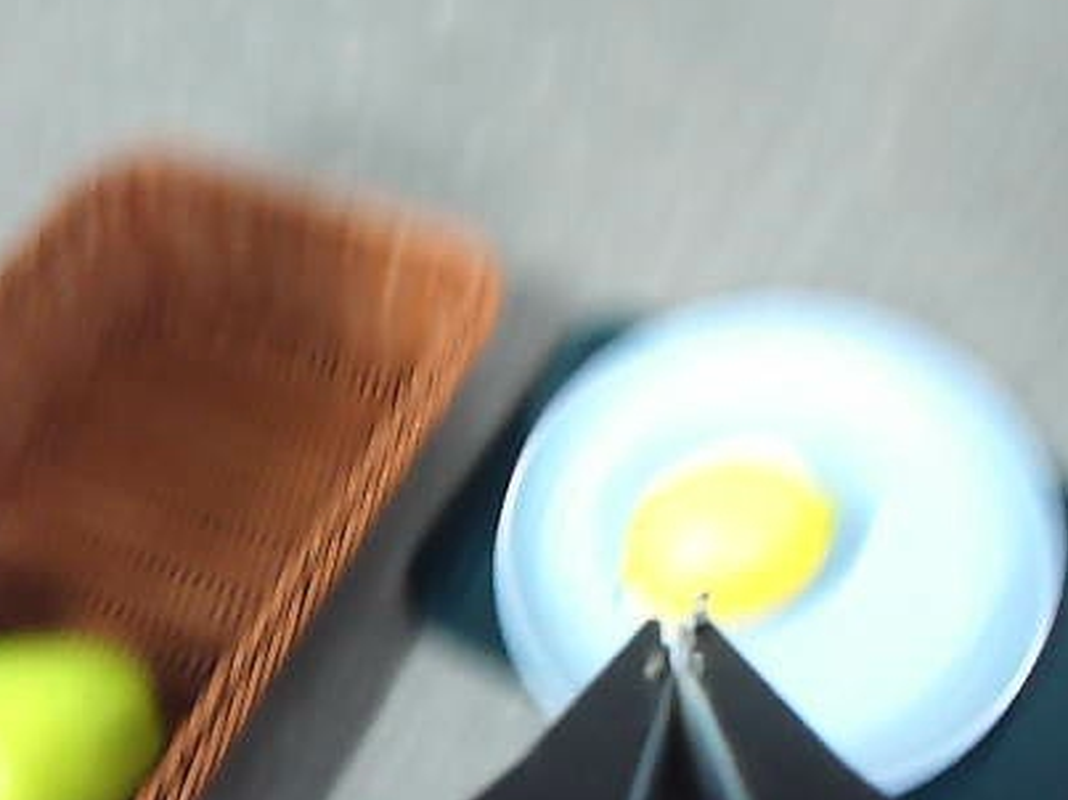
the wicker basket camera depth: 0.485 m.
the lemon at pixel (735, 531) camera depth: 0.396 m.
the yellow-green fruit at pixel (14, 748) camera depth: 0.344 m.
the light blue plate camera depth: 0.423 m.
width (the lemon at pixel (735, 531)): 0.070 m.
